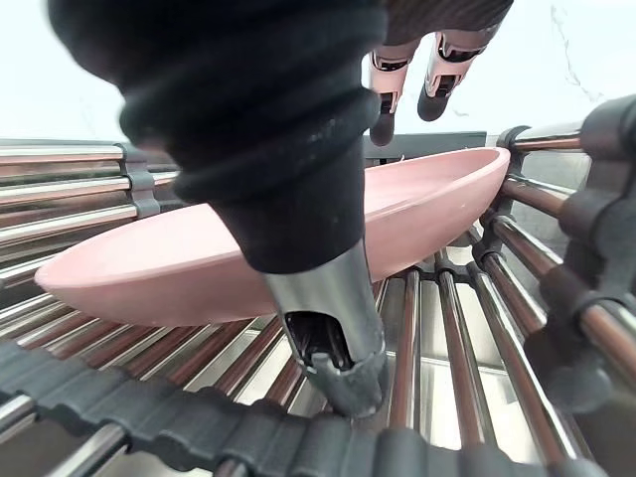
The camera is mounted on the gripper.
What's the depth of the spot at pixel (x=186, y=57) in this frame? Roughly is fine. It's 4 centimeters away.
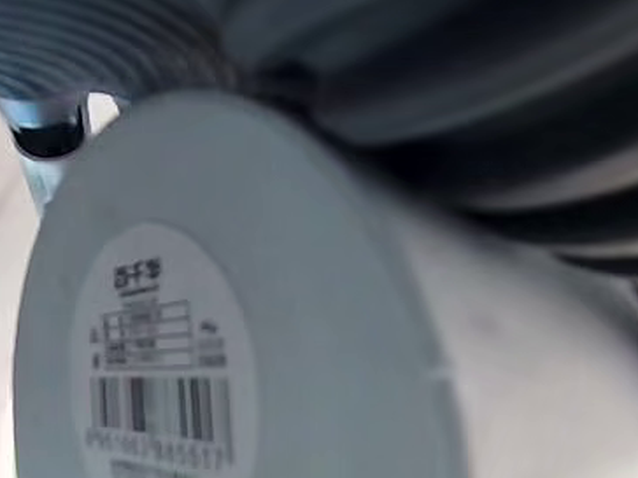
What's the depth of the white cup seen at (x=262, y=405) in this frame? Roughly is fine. It's 6 centimeters away.
